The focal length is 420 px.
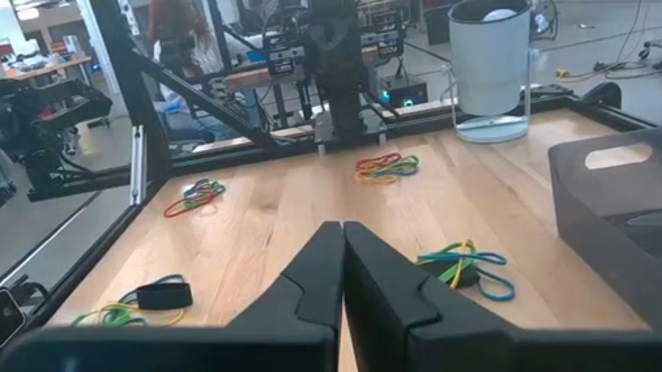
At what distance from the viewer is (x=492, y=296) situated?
35.6 centimetres

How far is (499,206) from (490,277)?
12.9 cm

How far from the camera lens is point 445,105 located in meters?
0.812

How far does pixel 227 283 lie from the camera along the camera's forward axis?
43.2 cm

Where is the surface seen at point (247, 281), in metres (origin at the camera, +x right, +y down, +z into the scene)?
(-0.086, 0.098, 0.432)

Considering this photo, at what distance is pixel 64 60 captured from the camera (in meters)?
4.212

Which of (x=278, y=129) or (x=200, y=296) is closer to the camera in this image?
(x=200, y=296)

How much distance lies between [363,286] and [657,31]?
454.8cm

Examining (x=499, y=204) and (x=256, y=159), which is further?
(x=256, y=159)

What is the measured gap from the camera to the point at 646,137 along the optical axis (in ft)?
1.315

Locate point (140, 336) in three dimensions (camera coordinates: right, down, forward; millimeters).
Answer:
(-16, 12, 33)

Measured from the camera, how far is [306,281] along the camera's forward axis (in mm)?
73

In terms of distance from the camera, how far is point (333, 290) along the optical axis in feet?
0.233

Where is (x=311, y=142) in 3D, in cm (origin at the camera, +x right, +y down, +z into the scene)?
(-3.6, -7.7, 75.7)

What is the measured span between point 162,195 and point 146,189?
0.128 ft

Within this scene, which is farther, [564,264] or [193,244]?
[193,244]

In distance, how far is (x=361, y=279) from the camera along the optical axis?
0.284ft

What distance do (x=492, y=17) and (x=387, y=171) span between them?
251 mm

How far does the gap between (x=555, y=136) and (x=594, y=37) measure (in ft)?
12.782

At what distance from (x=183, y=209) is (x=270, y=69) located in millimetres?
247

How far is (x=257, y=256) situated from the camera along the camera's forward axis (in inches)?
18.56

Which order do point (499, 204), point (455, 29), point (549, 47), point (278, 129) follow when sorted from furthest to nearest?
point (549, 47)
point (278, 129)
point (455, 29)
point (499, 204)

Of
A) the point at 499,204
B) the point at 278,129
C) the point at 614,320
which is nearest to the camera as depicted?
the point at 614,320
